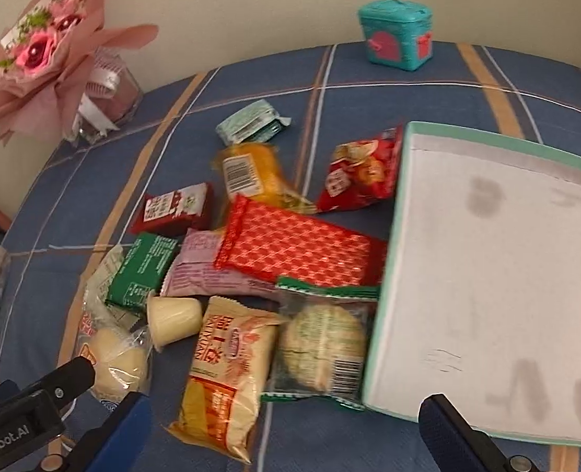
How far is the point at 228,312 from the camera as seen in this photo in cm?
21.4

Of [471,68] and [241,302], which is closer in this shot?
[241,302]

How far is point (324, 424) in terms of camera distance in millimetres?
174

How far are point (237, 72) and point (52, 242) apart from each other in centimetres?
38.0

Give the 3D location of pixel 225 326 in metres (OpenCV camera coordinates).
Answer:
(-0.042, 0.058, 0.199)

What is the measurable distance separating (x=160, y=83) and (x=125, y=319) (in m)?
0.517

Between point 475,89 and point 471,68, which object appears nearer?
point 475,89

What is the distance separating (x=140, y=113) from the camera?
19.66 inches

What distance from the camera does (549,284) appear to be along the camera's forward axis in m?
0.174

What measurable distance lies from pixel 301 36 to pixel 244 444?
1.874ft

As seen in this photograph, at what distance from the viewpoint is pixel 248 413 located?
6.64 inches

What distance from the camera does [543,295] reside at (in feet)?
0.564

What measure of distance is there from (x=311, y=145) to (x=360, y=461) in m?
0.271

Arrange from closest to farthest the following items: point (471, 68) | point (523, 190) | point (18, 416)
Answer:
point (18, 416) → point (523, 190) → point (471, 68)

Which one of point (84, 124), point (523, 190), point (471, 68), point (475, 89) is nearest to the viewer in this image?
point (523, 190)

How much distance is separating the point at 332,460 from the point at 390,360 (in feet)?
0.239

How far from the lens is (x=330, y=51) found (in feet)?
1.353

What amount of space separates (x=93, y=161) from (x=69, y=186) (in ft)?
0.207

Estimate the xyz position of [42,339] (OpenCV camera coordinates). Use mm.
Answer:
(-309, 110, 296)

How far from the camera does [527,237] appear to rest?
19.7 cm

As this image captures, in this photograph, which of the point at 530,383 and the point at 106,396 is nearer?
the point at 530,383

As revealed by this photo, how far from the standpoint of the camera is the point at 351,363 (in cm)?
17.4

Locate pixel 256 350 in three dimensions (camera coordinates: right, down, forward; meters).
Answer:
(-0.021, 0.069, 0.186)
